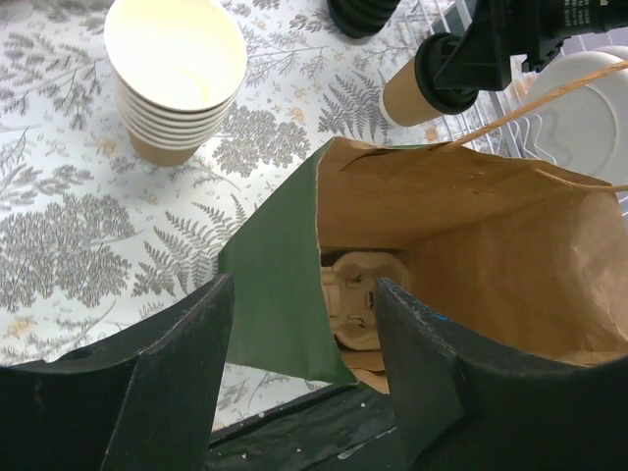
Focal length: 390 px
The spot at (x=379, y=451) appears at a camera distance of 44.8 centimetres.
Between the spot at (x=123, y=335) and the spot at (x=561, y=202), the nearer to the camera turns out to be the spot at (x=123, y=335).
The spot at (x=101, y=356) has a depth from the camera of 7.1 centimetres.
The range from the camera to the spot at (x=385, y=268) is 41.9 centimetres.
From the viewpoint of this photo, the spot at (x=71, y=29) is 38.3 centimetres away.
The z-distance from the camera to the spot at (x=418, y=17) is 58.9 centimetres.
